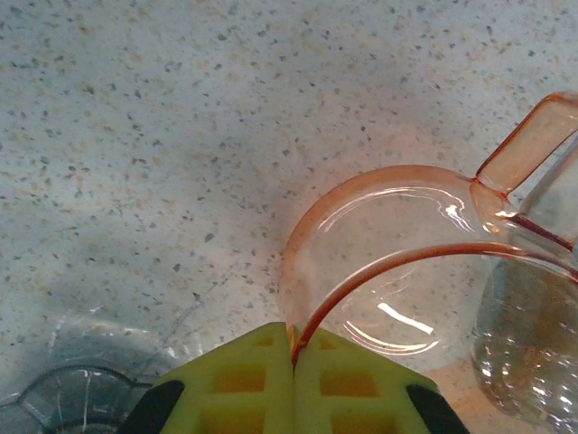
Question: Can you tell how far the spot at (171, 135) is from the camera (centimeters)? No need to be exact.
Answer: Approx. 14 cm

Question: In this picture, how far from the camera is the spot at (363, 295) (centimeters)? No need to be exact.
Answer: Approx. 16 cm

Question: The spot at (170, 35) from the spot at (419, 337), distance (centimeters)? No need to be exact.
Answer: Approx. 17 cm

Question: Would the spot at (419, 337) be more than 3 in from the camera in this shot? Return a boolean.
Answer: True

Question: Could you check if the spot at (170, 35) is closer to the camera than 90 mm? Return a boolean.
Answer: False

